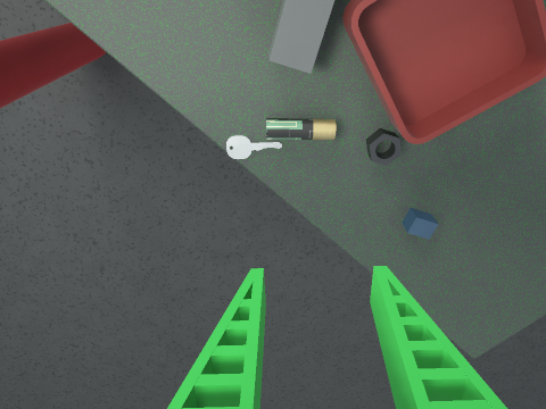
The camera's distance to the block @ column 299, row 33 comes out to 349 mm.
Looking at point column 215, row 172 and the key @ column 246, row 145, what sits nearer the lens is the key @ column 246, row 145.
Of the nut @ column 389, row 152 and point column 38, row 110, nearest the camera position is the nut @ column 389, row 152.
